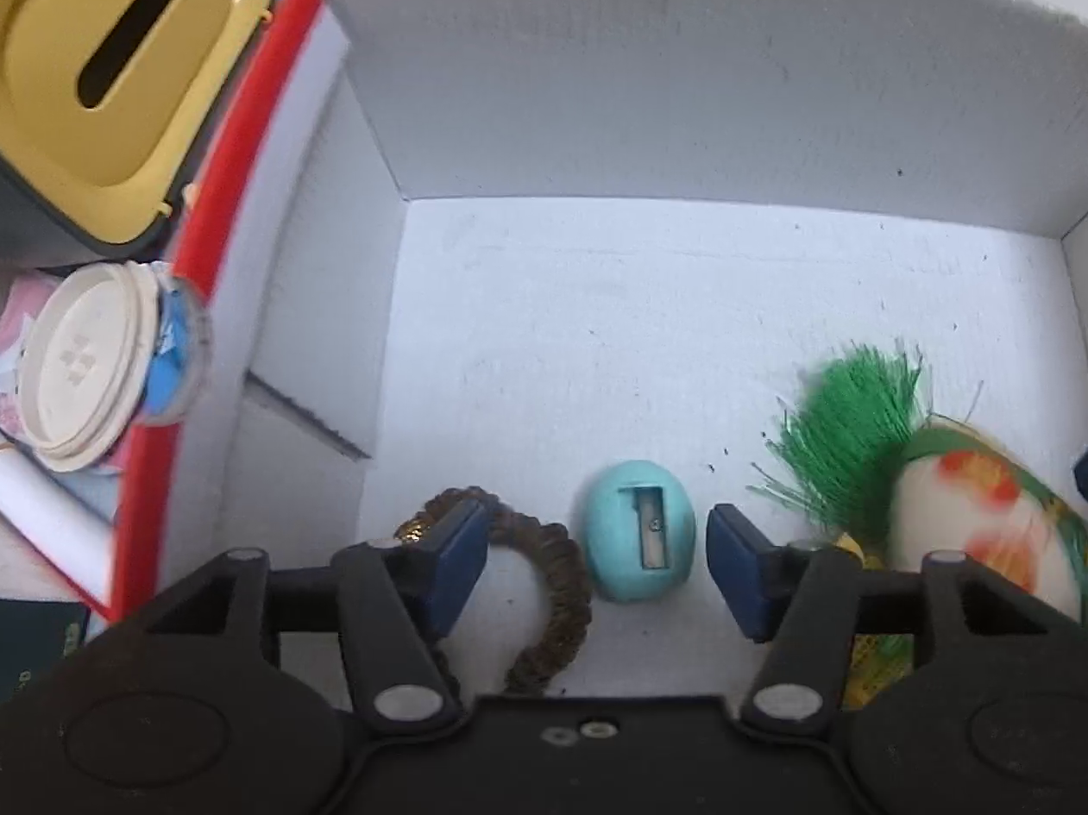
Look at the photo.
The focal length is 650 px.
<question>Scanning the image from left to right, is the yellow lid passed before the green tassel?</question>
<answer>yes</answer>
<question>In a y-up frame laid over the photo, is the y component of the offset vector from the green tassel toward the yellow lid negative or positive?</question>
<answer>positive</answer>
<question>Suppose the picture is mirrored top-to-bottom. Is the yellow lid then to the left or right of the green tassel?</question>
<answer>left</answer>
<question>To put the paper roll at the image centre by turning the camera, should the camera turn right or left?</question>
<answer>left</answer>
